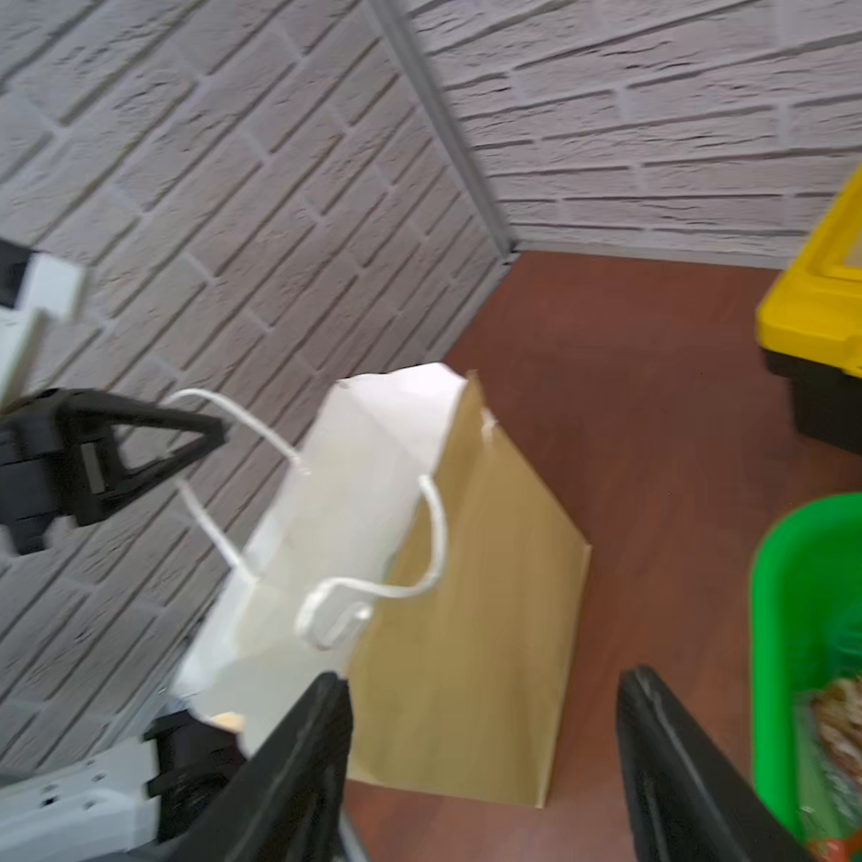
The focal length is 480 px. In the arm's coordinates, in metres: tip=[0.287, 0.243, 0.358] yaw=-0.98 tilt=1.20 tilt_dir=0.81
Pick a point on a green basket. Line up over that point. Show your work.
Green basket: pixel (853, 543)
Going straight down, the gripper lands at: (735, 804)
Error right in the picture ~ 0.113 m
Error up in the picture ~ 0.116 m
Picture right, in the arm's axes = (cos(yaw), sin(yaw)) = (cos(-0.98), sin(-0.98)) = (0.557, -0.830)
Picture up, in the arm's axes = (-sin(yaw), cos(yaw)) = (0.830, 0.557)
Move = error right * picture right + error up * picture up = 0.113 * (0.557, -0.830) + 0.116 * (0.830, 0.557) = (0.159, -0.029) m
Target = tip + move = (0.287, 0.243) + (0.159, -0.029) = (0.446, 0.214) m
Distance to move = sqrt(0.159**2 + (-0.029)**2) = 0.162 m
Already lined up (within 0.02 m)? 0.162 >= 0.02, so no
